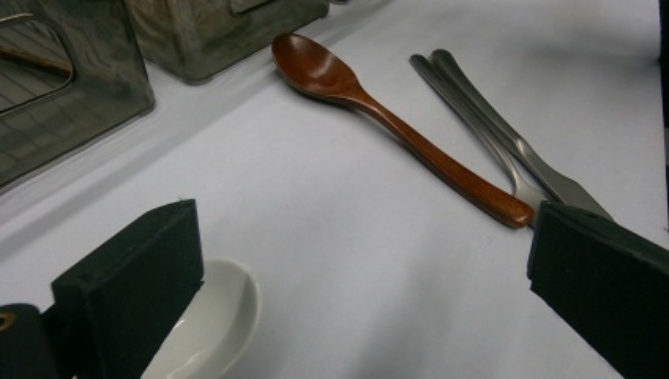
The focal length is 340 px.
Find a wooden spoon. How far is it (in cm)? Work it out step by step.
Position in the image: (314, 71)
Edges: (273, 43), (532, 216)
Span in pixels = √((532 - 273)² + (216 - 43)²) = 311 px
Actual span ≈ 17.7 cm
Depth = focal length × actual span / span in pixels = 340 × 17.7 / 311 = 19.4 cm
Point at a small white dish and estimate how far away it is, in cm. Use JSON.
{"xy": [205, 343], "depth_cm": 11.8}
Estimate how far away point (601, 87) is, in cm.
26.0
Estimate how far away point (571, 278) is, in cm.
7.0
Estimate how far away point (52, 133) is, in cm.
15.3
